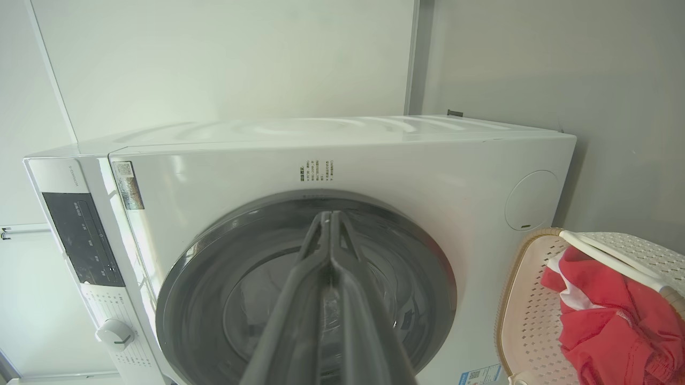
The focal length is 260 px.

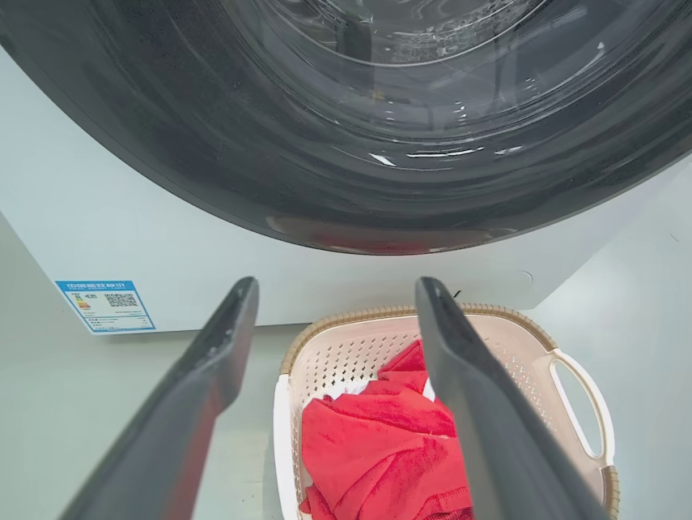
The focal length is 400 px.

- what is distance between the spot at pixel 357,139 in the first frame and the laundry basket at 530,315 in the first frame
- 42.4 centimeters or so.
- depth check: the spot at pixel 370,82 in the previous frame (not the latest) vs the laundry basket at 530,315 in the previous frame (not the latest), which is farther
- The spot at pixel 370,82 in the previous frame (not the latest), by depth.
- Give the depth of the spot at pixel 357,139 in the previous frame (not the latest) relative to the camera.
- About 40.1 centimeters from the camera.
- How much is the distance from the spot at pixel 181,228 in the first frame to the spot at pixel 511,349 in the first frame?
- ~59.3 centimeters
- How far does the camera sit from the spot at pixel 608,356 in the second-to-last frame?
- It's 31.0 centimeters away.
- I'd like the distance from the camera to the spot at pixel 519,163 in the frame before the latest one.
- The camera is 42.3 centimeters from the spot at pixel 519,163 in the frame before the latest one.
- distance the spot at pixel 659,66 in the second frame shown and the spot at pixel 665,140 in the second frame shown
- Just about 6.2 centimeters.
